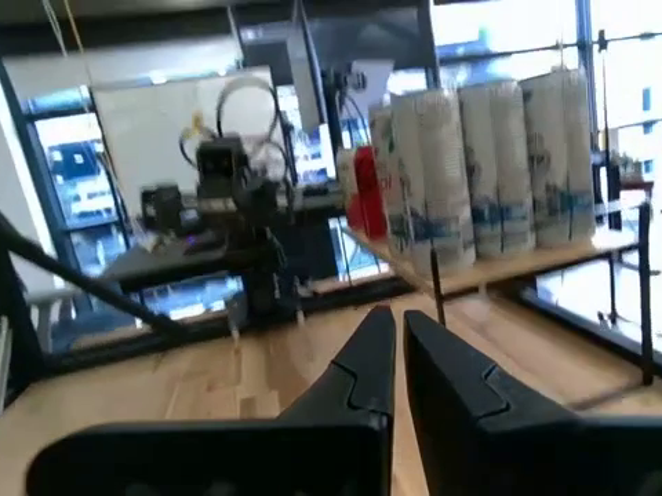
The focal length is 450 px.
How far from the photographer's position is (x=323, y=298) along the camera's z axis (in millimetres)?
808

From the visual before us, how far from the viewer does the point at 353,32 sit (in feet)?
11.264

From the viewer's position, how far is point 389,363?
2.94 inches

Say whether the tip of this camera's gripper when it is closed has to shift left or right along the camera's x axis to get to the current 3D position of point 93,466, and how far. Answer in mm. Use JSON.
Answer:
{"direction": "left", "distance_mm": 38}

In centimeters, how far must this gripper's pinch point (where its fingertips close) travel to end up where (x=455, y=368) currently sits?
3.6

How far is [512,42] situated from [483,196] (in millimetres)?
3960

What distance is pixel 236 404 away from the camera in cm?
53.1

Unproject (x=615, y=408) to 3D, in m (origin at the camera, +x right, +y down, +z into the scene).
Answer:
(0.259, 0.146, 0.384)

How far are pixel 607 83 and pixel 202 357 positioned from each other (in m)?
4.547

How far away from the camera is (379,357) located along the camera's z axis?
0.252 feet

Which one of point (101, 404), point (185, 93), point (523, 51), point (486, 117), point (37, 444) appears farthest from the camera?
point (523, 51)

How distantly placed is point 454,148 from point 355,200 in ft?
0.922

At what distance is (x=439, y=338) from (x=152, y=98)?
347.9cm

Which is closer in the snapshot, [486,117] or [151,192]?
[486,117]

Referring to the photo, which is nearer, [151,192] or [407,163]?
[407,163]

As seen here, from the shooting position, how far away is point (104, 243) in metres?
3.629

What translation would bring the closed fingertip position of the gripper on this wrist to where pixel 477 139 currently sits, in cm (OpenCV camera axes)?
(10.5, -11.0, 26.1)

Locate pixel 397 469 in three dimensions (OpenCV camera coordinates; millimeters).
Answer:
(57, 187, 373)

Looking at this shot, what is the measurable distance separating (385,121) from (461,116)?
3.04 inches

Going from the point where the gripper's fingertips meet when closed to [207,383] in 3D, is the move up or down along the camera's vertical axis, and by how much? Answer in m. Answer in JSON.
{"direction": "down", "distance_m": 0.159}

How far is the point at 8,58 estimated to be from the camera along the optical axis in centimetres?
331.9

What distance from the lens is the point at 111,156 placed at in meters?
3.217

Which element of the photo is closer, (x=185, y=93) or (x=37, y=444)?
(x=37, y=444)

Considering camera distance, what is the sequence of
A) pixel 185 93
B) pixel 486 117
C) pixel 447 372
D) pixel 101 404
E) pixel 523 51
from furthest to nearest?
pixel 523 51, pixel 185 93, pixel 101 404, pixel 486 117, pixel 447 372

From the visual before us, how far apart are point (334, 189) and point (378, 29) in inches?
105.57

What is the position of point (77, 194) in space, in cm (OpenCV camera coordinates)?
(-191.6, -40.4, 354.2)

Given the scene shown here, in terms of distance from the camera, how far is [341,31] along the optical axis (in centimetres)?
342.3
